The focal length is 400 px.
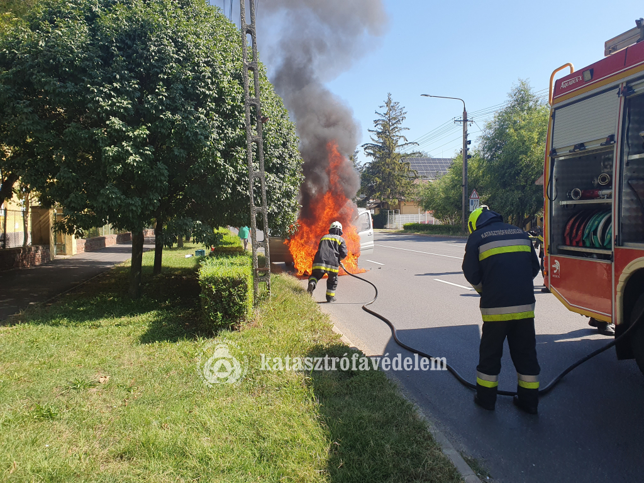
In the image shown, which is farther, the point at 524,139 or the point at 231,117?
the point at 524,139

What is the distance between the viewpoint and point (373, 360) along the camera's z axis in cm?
458

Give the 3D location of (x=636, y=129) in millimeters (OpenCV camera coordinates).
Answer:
(2713, -962, 3486)

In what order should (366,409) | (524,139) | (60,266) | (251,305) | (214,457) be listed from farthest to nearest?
(524,139), (60,266), (251,305), (366,409), (214,457)

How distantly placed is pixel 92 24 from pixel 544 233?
7342 mm

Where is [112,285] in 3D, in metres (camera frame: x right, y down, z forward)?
(-4.90, 1.02, 9.45)

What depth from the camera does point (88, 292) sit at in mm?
8578

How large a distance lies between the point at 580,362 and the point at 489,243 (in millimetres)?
1468

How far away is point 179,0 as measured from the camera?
7395 millimetres

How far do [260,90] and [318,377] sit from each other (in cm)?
571

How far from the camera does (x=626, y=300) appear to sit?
11.5 ft

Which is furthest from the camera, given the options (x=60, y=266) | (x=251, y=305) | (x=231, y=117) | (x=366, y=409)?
(x=60, y=266)

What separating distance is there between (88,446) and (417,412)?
8.15ft

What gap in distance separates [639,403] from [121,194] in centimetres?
669

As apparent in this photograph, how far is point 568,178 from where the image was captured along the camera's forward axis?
438 centimetres

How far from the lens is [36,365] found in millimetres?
4422

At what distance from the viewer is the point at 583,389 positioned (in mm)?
3752

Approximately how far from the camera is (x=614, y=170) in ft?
11.6

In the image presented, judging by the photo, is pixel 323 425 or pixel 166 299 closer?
pixel 323 425

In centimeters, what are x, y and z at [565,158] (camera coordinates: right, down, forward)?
(263, -89, 436)

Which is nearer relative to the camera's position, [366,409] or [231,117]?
[366,409]

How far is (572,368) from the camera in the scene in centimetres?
375

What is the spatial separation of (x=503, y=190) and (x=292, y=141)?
2188 centimetres
